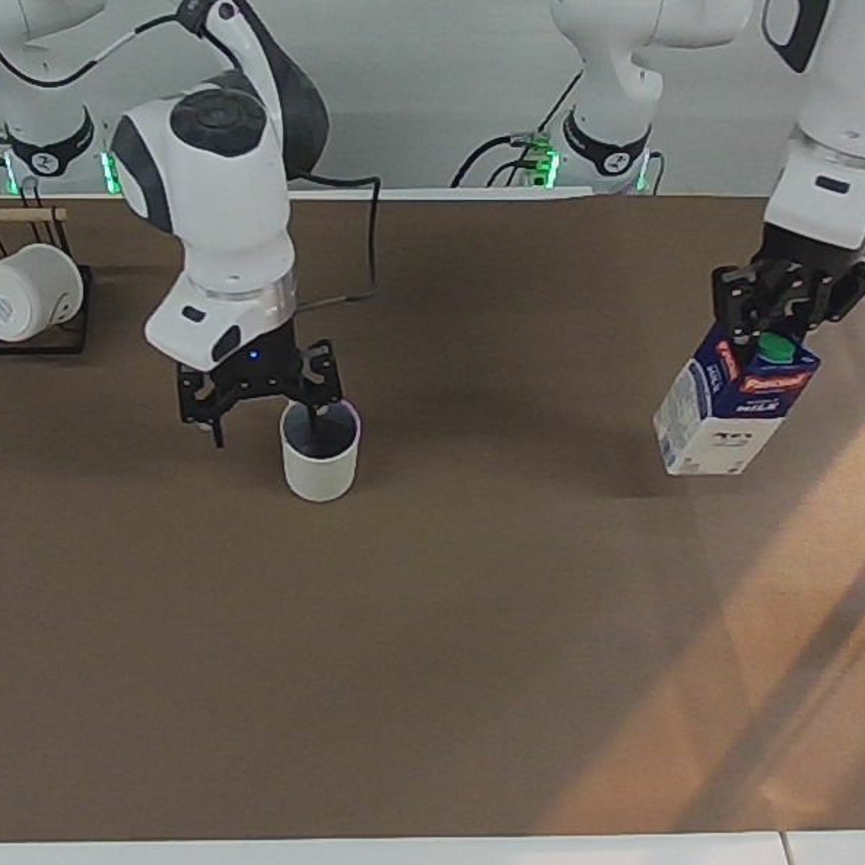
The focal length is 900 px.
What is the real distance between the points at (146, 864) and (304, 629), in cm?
24.5
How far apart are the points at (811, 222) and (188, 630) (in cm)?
65.3
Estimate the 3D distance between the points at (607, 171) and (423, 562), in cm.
69.8
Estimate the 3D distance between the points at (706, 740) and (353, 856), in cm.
34.6
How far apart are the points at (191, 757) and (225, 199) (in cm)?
51.6
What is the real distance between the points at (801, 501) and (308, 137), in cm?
68.0
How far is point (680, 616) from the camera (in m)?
0.905
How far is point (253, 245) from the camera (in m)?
0.660
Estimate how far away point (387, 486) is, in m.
0.989
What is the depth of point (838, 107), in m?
0.580
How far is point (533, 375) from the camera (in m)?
1.081
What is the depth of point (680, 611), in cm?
90.7
